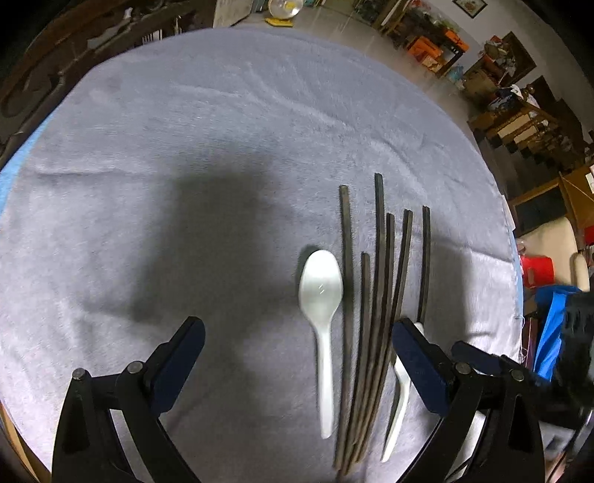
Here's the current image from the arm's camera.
Query: I wonder if pixel (321,372) is further away from the camera than pixel (364,293).
[A] No
[B] Yes
Result: A
Query: Tell me the distance from the viewpoint to pixel (358,421).
[A] 24 centimeters
[B] 15 centimeters
Result: B
Query: Could you estimate how far pixel (335,377) is from the camera?
[A] 15 centimeters
[B] 11 centimeters
Result: A
Query: Compute the depth of pixel (480,271) in camera coordinates.
[A] 8 centimeters
[B] 14 centimeters
[C] 5 centimeters
[D] 24 centimeters
Result: D
Query: depth from camera for pixel (390,417)
[A] 31 centimeters
[B] 8 centimeters
[C] 16 centimeters
[D] 62 centimeters
Result: C
Query: Say the depth of pixel (282,253).
[A] 16 centimeters
[B] 23 centimeters
Result: A
Query: How far is pixel (321,372) to pixel (364,293)?
[A] 4 centimeters
[B] 2 centimeters
[C] 7 centimeters
[D] 1 centimeter
Result: C
